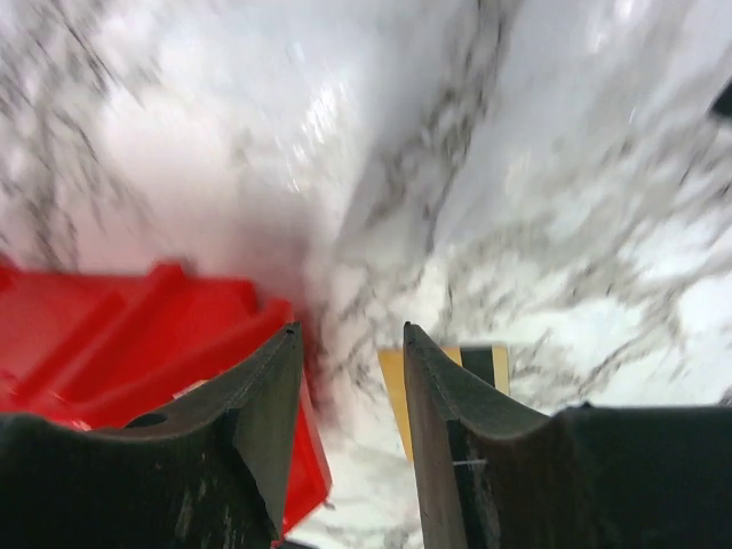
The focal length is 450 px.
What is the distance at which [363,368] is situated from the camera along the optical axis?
202mm

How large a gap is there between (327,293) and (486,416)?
0.112m

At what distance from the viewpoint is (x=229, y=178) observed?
0.155 meters

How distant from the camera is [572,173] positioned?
135 mm

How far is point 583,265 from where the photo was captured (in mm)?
153

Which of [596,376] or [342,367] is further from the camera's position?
[342,367]

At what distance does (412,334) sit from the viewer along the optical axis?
5.31 inches

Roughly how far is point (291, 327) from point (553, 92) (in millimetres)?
103

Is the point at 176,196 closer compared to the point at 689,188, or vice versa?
the point at 689,188

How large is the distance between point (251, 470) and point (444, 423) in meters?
0.040

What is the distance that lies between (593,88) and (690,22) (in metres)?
0.024

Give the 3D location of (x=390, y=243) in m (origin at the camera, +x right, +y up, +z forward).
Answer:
(0.007, 0.012, 0.161)

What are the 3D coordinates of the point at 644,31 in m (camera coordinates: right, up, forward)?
(0.069, 0.062, 0.111)

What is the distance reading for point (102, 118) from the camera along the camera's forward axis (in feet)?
0.491

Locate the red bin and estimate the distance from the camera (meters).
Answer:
[138, 332], 0.151 meters

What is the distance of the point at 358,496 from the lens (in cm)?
27.2

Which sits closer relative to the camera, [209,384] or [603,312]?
[209,384]

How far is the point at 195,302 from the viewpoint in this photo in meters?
0.170
